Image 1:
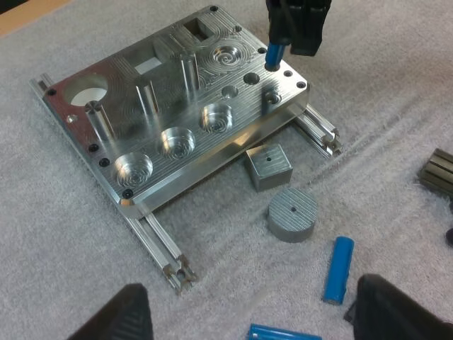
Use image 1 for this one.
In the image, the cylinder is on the right.
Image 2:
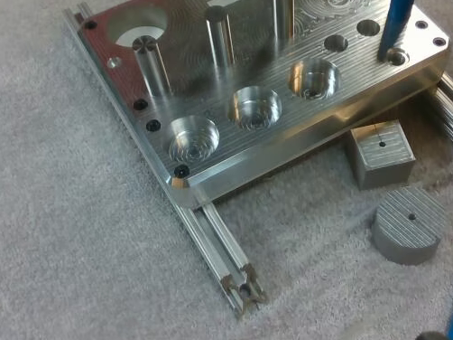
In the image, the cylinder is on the left.
